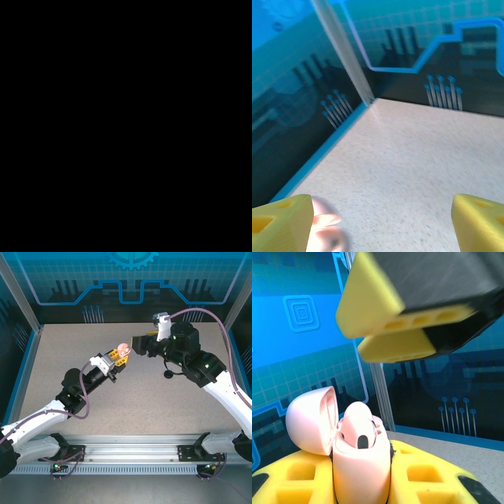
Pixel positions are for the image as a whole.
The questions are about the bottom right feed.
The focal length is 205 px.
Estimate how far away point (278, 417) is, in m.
0.60
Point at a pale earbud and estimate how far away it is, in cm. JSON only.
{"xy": [358, 435], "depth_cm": 7.2}
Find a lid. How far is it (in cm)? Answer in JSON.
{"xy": [313, 419], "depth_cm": 7.2}
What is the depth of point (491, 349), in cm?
60.0
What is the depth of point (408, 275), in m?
0.08
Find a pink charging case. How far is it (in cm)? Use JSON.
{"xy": [363, 464], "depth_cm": 6.6}
